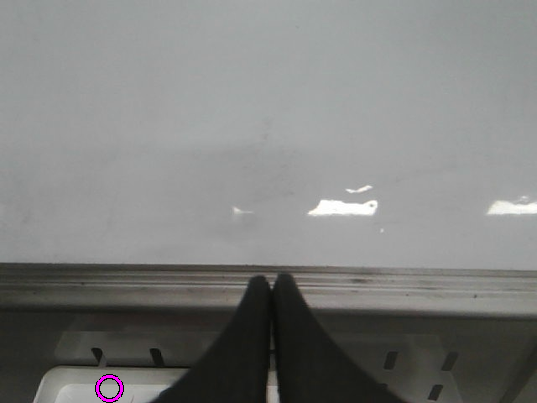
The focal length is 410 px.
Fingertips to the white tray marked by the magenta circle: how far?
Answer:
0.24 m
